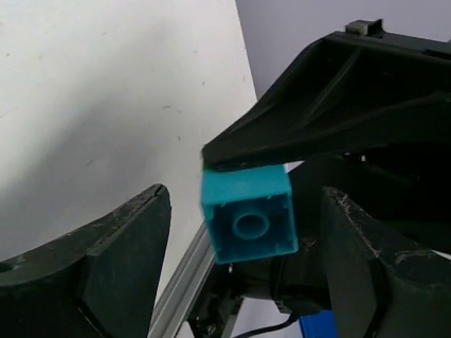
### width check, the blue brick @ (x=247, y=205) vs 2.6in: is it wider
No

